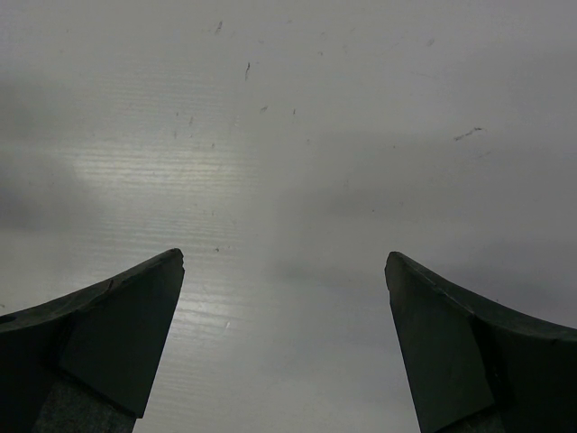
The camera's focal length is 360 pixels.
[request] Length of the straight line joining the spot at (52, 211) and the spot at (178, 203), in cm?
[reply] 9.2
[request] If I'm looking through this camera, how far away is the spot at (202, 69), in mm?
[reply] 238
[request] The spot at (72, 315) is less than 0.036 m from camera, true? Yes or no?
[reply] no
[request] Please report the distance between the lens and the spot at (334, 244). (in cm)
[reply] 23.0
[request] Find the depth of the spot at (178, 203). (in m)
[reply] 0.239
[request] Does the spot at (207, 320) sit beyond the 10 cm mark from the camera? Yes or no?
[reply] yes
